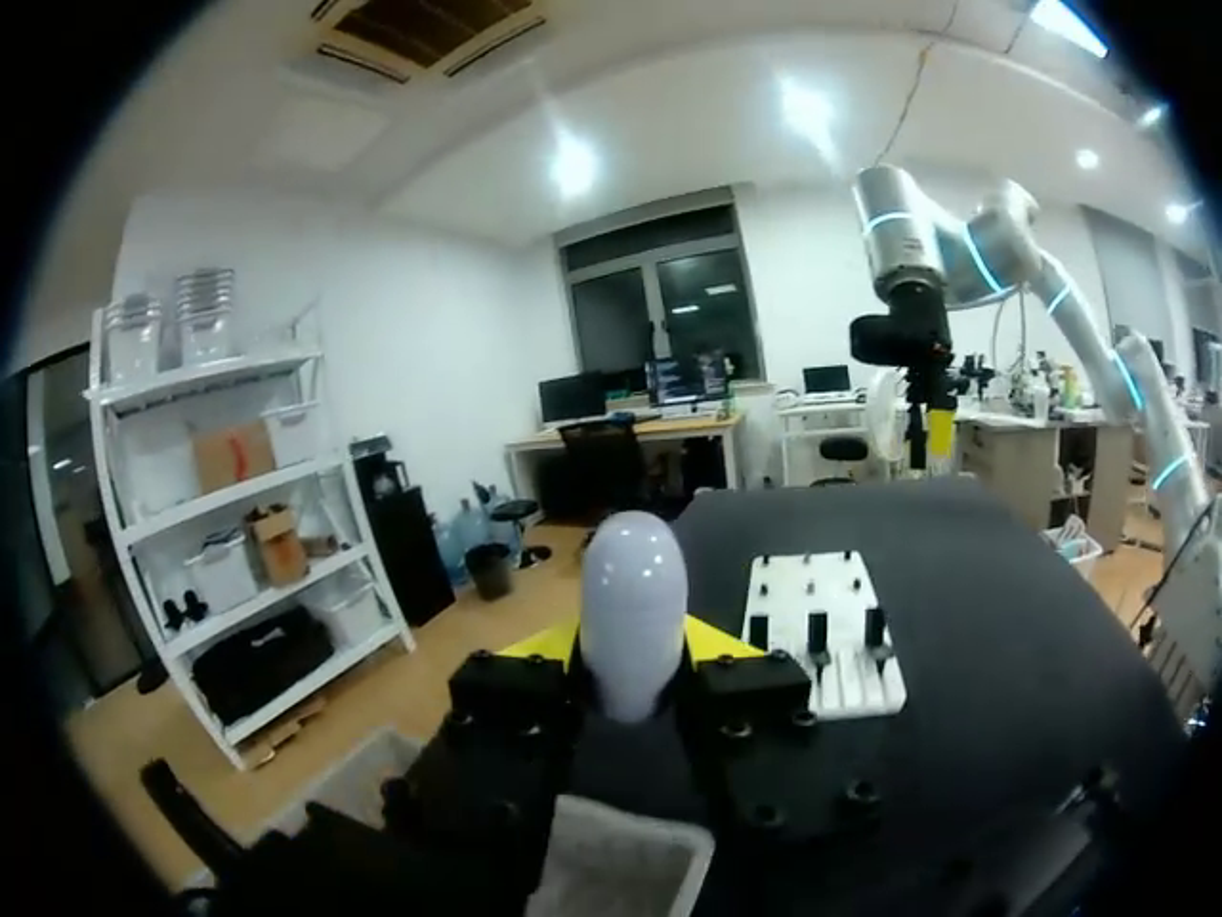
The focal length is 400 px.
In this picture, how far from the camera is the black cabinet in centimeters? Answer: 178.7 cm
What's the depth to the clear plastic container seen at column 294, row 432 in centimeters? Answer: 116.1 cm
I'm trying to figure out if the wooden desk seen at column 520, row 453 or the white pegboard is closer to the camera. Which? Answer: the white pegboard
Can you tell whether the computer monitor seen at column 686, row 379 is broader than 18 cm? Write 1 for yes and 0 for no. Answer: 1
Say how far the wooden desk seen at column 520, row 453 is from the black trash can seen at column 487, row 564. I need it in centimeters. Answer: 122.4 cm
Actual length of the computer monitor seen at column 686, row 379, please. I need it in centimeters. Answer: 55.0 cm
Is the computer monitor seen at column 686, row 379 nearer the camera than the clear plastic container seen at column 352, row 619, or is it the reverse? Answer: the clear plastic container
